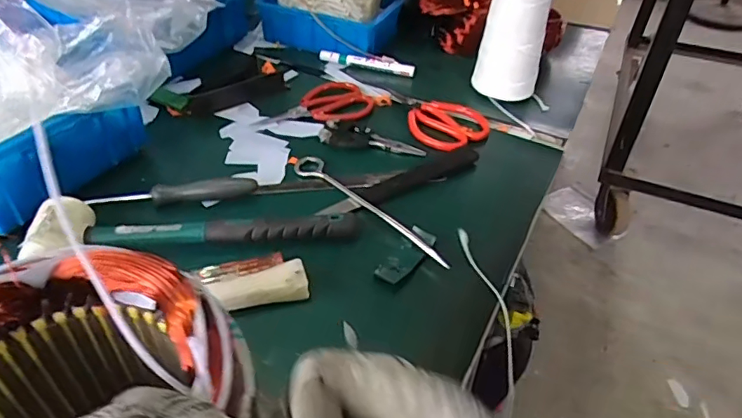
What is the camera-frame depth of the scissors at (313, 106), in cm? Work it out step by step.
Edge pixels: (249, 126), (391, 100)
Physical size parallel to the image plane: about 18.3 cm
Size in pixels = sqrt((391 - 249)^2 + (126 - 100)^2) = 144 px
Focal length: about 520 px
Distance from the camera = focal length * physical size / size in pixels = 520 * 18.3 / 144 = 66.1 cm
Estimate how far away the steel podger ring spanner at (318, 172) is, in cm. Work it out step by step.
Edge pixels: (293, 166), (449, 265)
Physical size parallel to the image plane: about 18.9 cm
Size in pixels = sqrt((449 - 293)^2 + (265 - 166)^2) = 185 px
Distance from the camera = focal length * physical size / size in pixels = 520 * 18.9 / 185 = 53.1 cm
